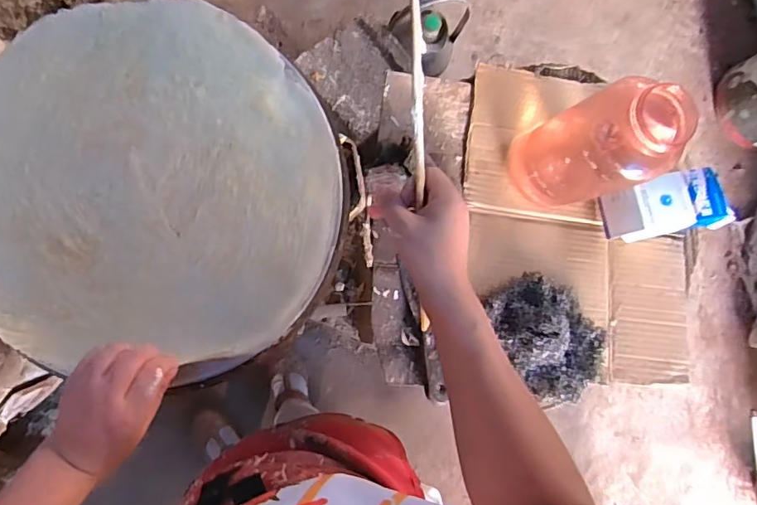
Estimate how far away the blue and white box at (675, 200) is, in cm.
64.5
